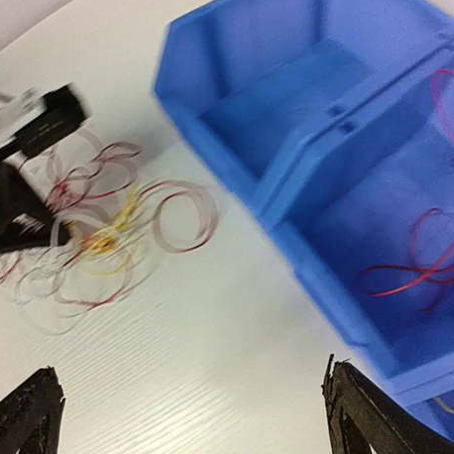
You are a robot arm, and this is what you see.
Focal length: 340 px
How much higher or lower than the tool line is the three-part blue bin @ (x=294, y=79), as seen by the wrist camera? In inches, please.
up by 2.8 inches
Sideways, where's the three-part blue bin @ (x=294, y=79) compared to the fingertips? In inches, please.
right by 4.3 inches
How far forward of the tool tip is the three-part blue bin @ (x=294, y=79), along the tool axis? In inches, please.
11.7 inches
